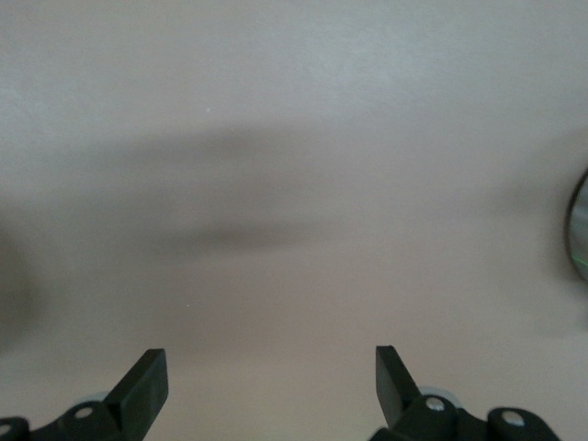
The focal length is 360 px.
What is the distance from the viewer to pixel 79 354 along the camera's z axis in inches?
18.70

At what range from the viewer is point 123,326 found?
460mm

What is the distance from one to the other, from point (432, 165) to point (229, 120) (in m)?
0.225

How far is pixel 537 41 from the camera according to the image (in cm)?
34.7

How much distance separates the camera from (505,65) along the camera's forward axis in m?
0.354

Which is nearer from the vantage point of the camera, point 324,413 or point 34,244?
point 34,244

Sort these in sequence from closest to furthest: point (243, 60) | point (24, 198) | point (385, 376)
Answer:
point (385, 376) → point (243, 60) → point (24, 198)

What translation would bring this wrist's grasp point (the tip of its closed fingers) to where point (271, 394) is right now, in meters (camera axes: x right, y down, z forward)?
(-0.024, 0.182, 0.332)

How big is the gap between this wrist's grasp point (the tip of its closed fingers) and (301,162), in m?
0.257

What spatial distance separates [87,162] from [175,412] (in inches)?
14.34

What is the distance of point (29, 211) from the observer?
0.408 m

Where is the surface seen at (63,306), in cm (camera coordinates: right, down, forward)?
(-29.7, 10.8, 45.0)

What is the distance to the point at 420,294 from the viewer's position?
442 millimetres

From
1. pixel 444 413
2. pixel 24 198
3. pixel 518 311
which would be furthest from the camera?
pixel 518 311

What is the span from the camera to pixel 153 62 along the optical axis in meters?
0.355

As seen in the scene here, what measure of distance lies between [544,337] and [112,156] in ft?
1.898

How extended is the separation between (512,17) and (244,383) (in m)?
0.527

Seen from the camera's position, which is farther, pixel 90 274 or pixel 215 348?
pixel 215 348

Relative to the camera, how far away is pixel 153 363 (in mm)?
134

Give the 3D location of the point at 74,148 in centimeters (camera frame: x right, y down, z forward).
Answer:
(-24.1, -8.0, 38.4)

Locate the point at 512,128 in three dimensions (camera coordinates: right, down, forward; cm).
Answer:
(23.0, -10.0, 37.5)

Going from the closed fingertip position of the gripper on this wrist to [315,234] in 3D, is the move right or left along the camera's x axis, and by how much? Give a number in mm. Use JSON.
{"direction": "right", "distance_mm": 33}

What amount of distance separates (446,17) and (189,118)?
0.274 m

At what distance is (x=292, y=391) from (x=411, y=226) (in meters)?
0.283

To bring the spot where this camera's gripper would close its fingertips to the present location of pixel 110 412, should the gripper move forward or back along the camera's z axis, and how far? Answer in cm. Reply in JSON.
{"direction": "back", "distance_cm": 5.6}

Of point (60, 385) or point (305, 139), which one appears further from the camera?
point (60, 385)

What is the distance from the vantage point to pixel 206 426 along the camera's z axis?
517 mm
